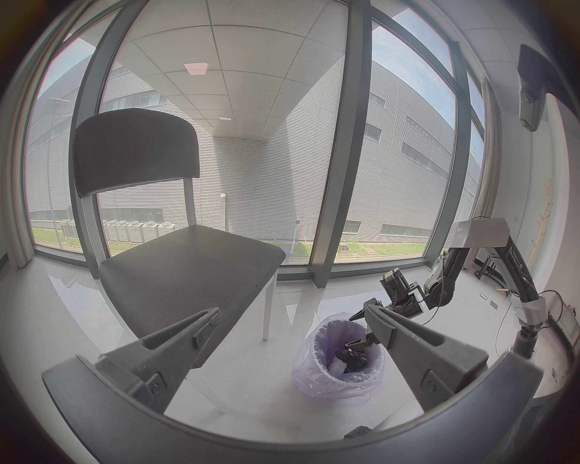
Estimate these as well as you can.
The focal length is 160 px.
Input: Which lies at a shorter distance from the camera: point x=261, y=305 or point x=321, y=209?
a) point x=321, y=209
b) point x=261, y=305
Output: b
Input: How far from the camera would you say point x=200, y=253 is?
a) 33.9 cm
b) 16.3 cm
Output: a
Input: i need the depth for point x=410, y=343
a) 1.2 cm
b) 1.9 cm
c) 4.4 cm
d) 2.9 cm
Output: c
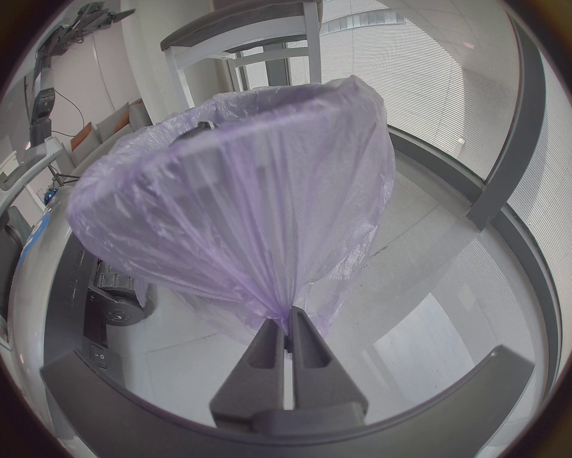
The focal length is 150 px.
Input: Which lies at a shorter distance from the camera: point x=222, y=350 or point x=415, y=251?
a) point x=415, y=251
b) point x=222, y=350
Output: b
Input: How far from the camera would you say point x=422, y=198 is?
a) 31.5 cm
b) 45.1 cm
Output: a
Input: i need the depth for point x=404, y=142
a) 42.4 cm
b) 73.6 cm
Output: a
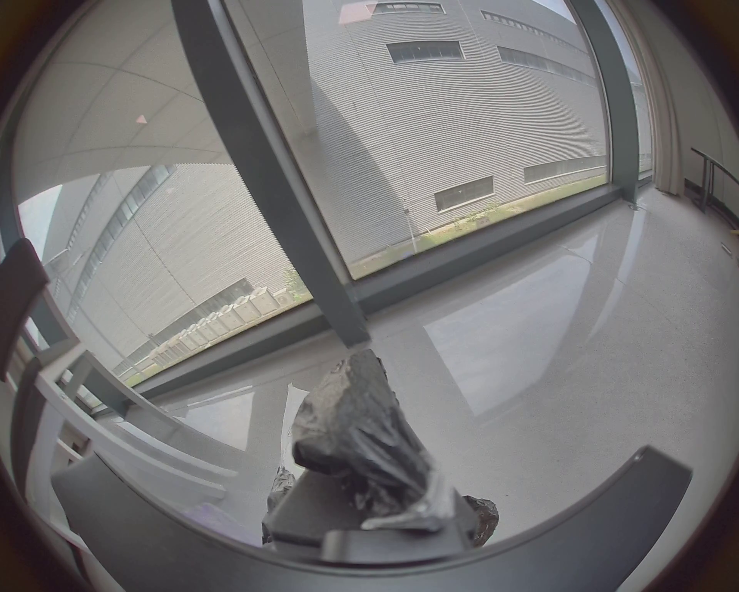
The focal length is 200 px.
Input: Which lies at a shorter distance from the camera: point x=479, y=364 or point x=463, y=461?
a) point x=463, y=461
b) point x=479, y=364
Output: a
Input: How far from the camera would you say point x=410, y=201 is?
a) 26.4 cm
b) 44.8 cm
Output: b
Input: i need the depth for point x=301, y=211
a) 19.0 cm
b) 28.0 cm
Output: b
